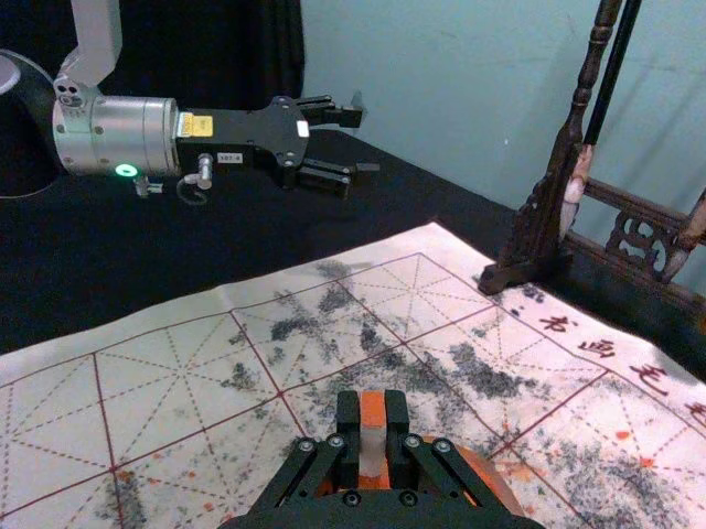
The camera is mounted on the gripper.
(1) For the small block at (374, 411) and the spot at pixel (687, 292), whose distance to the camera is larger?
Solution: spot at pixel (687, 292)
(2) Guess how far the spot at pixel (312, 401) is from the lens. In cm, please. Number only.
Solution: 27.2
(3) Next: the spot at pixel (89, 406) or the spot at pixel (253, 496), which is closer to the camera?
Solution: spot at pixel (253, 496)
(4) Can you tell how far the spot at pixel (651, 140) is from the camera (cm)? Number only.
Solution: 38.5
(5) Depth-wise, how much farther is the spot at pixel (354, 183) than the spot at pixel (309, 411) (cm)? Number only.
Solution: 5.7
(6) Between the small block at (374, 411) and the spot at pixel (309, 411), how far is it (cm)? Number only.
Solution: 12.8
